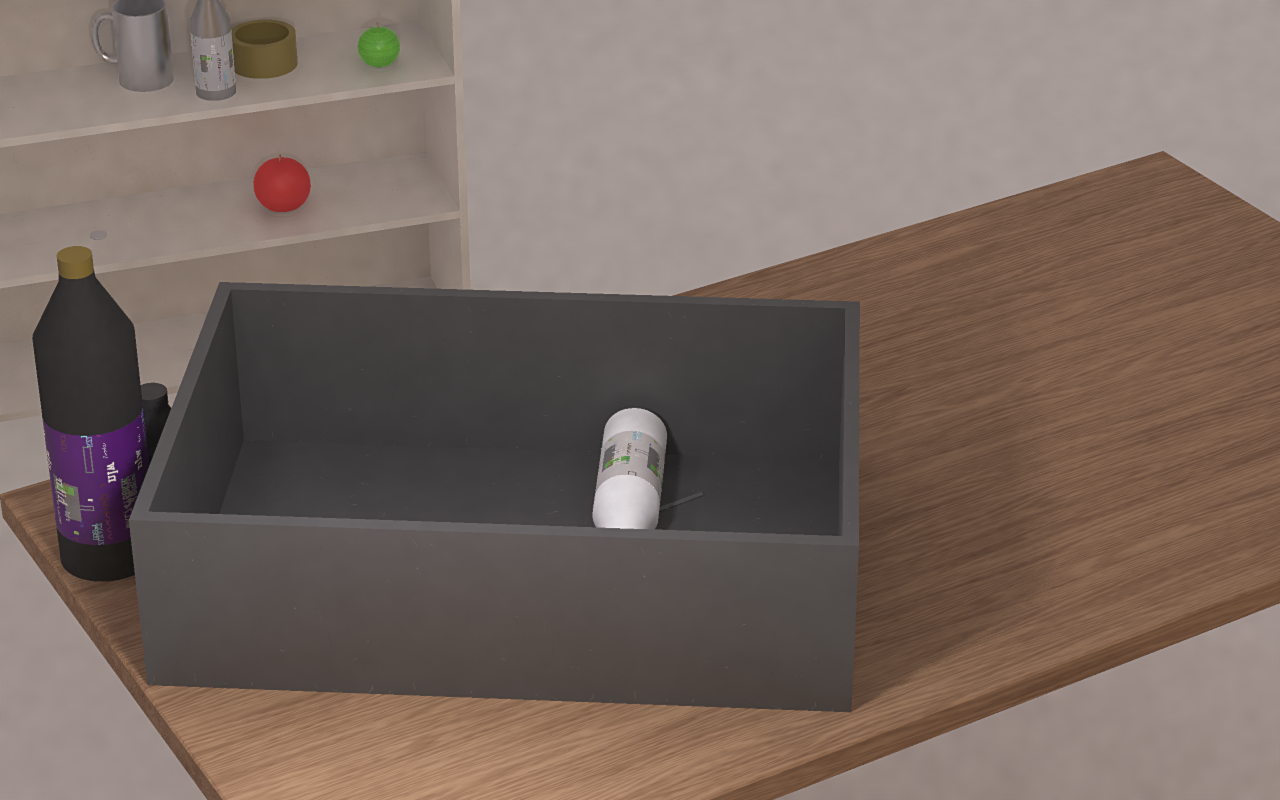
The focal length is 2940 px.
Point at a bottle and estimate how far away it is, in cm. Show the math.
Location: (630, 471)
Edge pixels: (599, 465), (662, 472)
Size in pixels = sqrt((662 - 599)^2 + (472 - 465)^2) = 63 px
True size: about 5.8 cm
Distance from the camera = focal length * true size / size in pixels = 2940 * 5.8 / 63 = 270.7 cm
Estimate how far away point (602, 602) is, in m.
2.435
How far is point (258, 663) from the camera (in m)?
2.491
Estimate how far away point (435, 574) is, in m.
2.431
